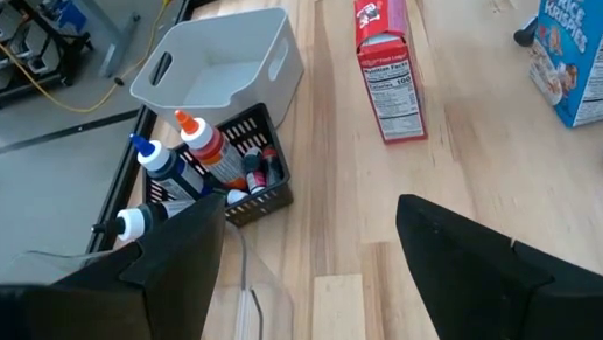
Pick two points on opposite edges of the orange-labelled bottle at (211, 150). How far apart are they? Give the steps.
True size ≈ 3.4 cm
Edge pixels: (200, 162), (225, 137)
Apparent size = sqrt((225 - 200)^2 + (162 - 137)^2) = 35 px
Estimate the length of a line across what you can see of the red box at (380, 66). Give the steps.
True size ≈ 3.6 cm
Edge pixels: (362, 70), (410, 62)
Apparent size = sqrt((410 - 362)^2 + (70 - 62)^2) = 49 px
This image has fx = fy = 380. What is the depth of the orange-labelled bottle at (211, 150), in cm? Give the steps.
Distance = focal length * true size / apparent size = 380 * 3.4 / 35 = 36.9 cm
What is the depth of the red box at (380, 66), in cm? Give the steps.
Distance = focal length * true size / apparent size = 380 * 3.6 / 49 = 27.9 cm
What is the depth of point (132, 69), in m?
2.579
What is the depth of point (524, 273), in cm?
6.2
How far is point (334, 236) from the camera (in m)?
0.340
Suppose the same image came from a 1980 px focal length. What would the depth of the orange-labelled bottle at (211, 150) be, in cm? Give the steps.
Distance = focal length * true size / apparent size = 1980 * 3.4 / 35 = 192.3 cm
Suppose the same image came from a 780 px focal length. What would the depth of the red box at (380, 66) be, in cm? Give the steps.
Distance = focal length * true size / apparent size = 780 * 3.6 / 49 = 57.3 cm
